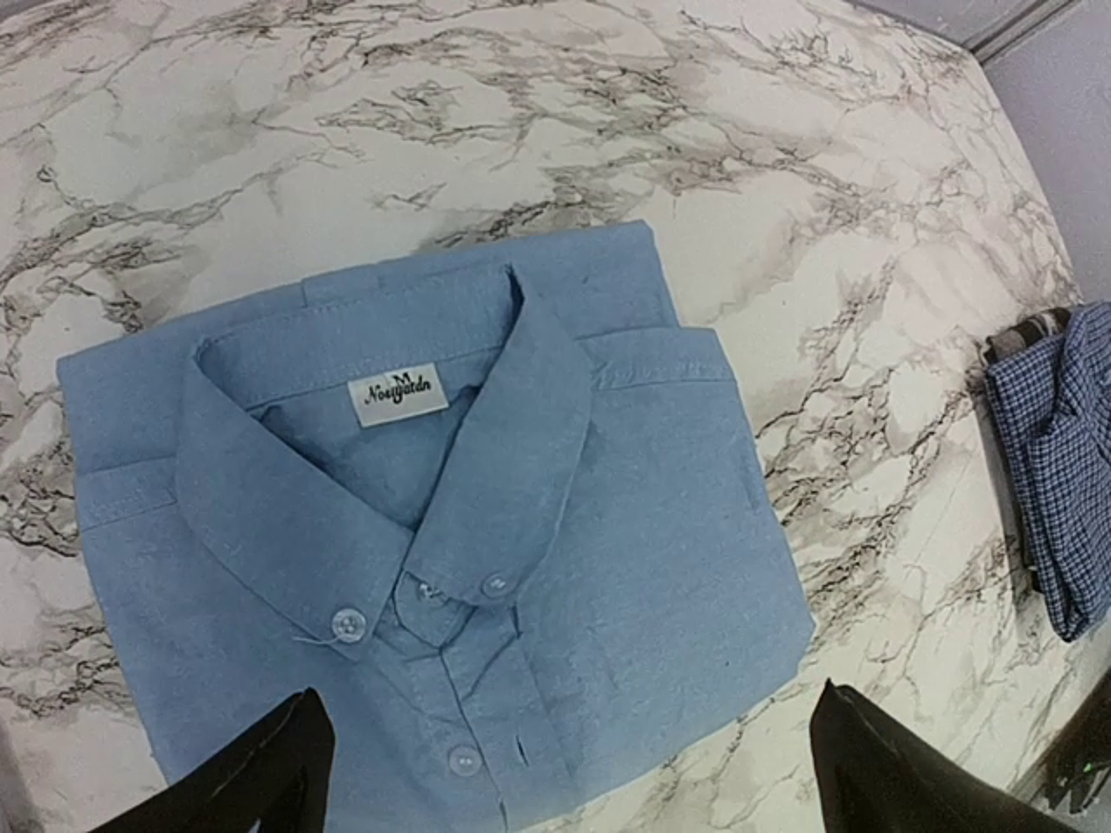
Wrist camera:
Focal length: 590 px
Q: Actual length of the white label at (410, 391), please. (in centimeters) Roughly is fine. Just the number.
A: 3
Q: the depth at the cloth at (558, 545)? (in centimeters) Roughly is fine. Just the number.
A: 21
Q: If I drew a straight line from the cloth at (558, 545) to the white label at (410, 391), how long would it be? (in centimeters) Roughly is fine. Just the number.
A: 8
